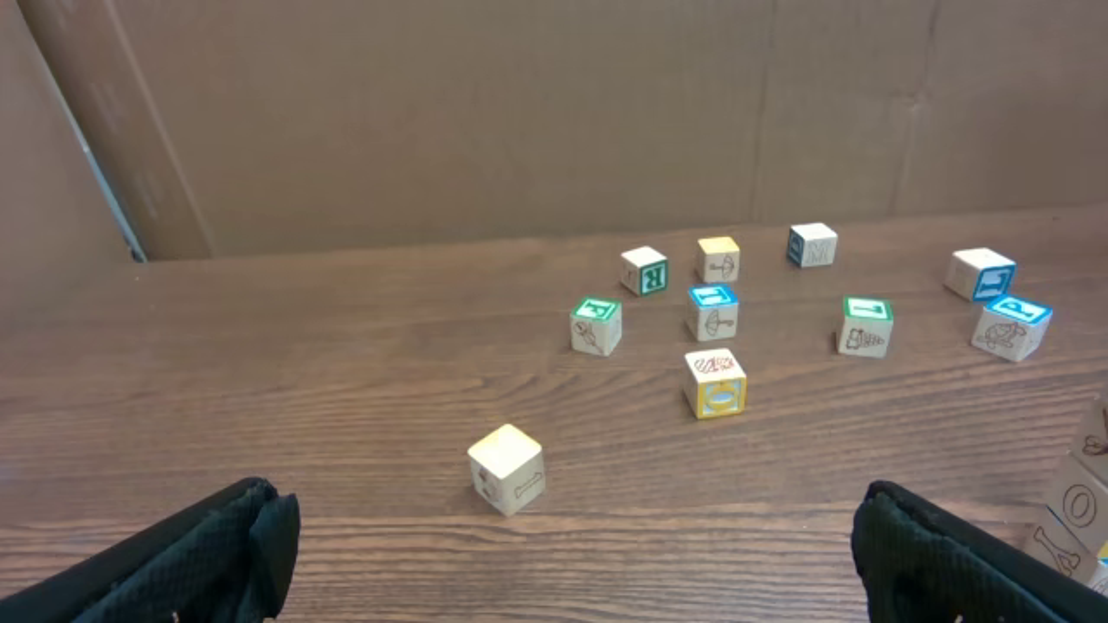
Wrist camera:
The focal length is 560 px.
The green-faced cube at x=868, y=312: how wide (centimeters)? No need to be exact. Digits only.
3

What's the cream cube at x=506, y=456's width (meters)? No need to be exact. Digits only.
0.04

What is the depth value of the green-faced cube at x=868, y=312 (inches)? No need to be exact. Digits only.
15

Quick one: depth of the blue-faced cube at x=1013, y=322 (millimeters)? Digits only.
367

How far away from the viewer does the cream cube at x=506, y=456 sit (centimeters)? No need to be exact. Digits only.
30

